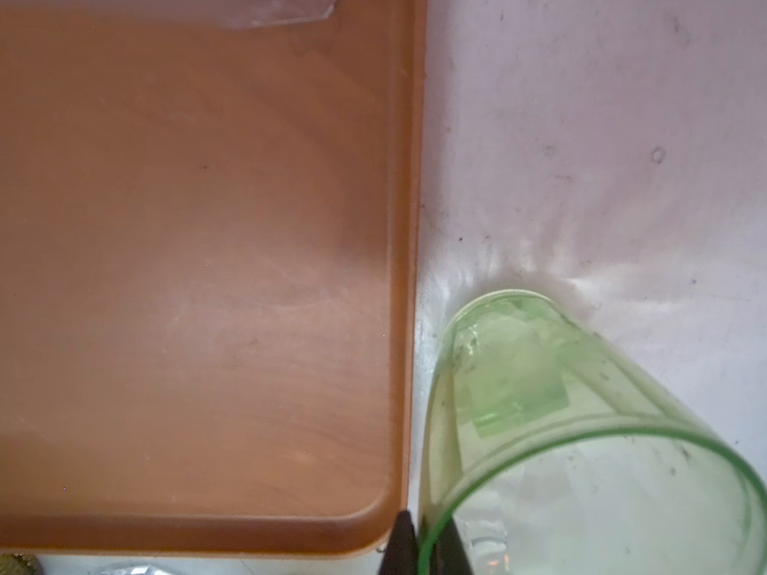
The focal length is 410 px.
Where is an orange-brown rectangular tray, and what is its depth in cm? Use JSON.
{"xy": [136, 197], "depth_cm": 12.8}
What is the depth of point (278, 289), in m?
0.141
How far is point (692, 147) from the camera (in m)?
0.127
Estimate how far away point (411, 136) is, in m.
0.122
